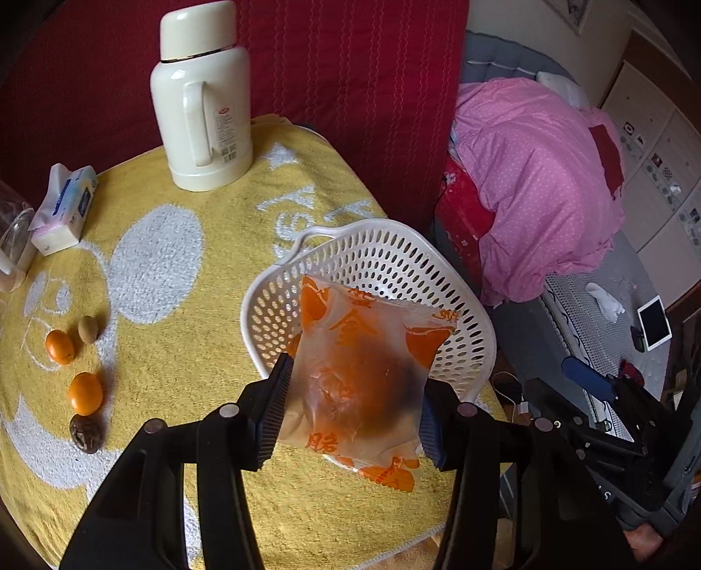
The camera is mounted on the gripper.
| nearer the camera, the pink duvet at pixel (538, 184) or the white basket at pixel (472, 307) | the white basket |
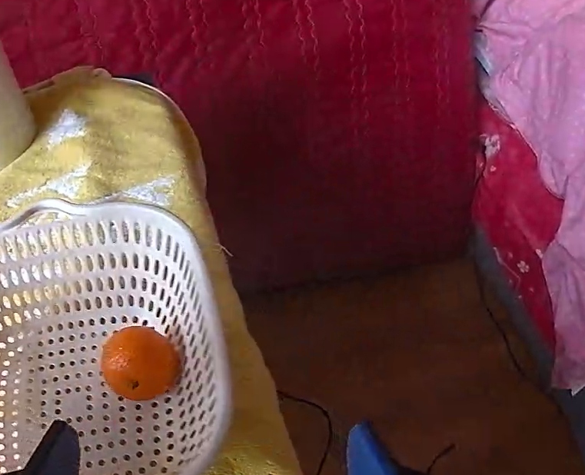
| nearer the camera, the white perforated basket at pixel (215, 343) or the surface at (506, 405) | the white perforated basket at pixel (215, 343) |
